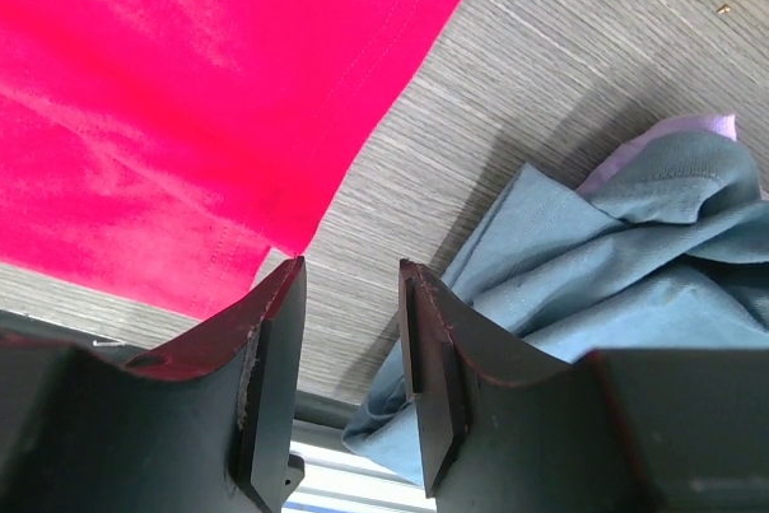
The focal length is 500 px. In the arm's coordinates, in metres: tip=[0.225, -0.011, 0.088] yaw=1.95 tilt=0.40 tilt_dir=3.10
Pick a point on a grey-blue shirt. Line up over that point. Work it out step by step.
Grey-blue shirt: pixel (591, 262)
Spot straight below the gripper: (328, 172)
Offset right in the image ~ 0.103 m
Offset up in the image ~ -0.029 m
Image right, in the arm's axes = (cos(yaw), sin(yaw)) = (cos(1.95), sin(1.95)) = (-0.370, 0.929)
Image up, in the arm's axes = (-sin(yaw), cos(yaw)) = (-0.929, -0.370)
Move = offset right * image right + offset up * image up = 0.103 * (-0.370, 0.929) + (-0.029) * (-0.929, -0.370) = (-0.011, 0.106) m
Target = tip + move = (0.225, -0.011) + (-0.011, 0.106) = (0.214, 0.095) m
Length of the move = sqrt((-0.011)**2 + 0.106**2) = 0.107 m
Already lined up (within 0.02 m)? 0.107 >= 0.02, so no
